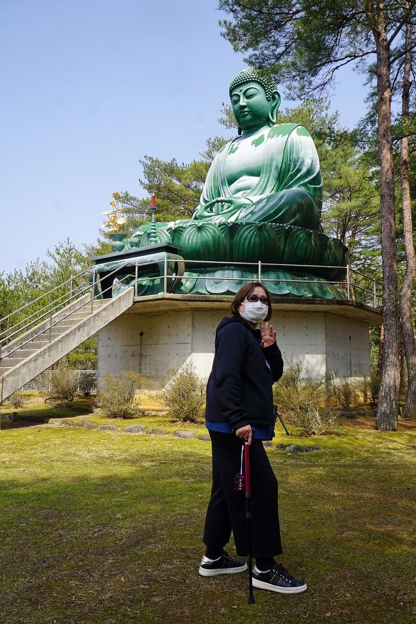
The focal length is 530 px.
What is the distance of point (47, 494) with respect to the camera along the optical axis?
16.0 feet

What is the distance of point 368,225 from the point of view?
2259 cm

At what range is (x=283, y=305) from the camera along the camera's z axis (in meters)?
11.7

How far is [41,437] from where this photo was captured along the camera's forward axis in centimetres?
827

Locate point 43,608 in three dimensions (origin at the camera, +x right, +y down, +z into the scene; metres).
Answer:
(-0.82, 1.48, 2.65)

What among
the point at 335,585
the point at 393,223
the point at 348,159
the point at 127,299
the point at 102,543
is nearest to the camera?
the point at 335,585

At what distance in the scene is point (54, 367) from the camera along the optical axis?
60.0 feet

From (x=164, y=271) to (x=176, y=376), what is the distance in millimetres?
2354

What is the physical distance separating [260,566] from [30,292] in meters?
23.1

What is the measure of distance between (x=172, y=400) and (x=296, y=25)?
7301mm

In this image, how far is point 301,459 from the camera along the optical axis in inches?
265

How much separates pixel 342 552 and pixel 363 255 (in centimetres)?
2054

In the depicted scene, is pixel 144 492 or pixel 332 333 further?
pixel 332 333

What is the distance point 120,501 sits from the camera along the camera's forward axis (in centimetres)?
465

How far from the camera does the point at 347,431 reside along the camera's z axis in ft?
29.0

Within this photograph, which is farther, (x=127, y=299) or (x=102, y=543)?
(x=127, y=299)

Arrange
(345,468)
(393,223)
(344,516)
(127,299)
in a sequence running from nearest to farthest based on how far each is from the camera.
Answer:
(344,516)
(345,468)
(393,223)
(127,299)

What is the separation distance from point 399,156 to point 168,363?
8638 millimetres

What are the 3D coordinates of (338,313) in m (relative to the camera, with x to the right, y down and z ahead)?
(3.21, 0.05, 13.02)

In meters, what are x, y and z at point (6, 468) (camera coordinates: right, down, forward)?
(-2.29, 1.77, 6.02)

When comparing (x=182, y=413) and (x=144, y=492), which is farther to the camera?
(x=182, y=413)

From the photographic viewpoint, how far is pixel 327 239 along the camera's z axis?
12.8 meters

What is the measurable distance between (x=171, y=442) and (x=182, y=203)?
18.0m
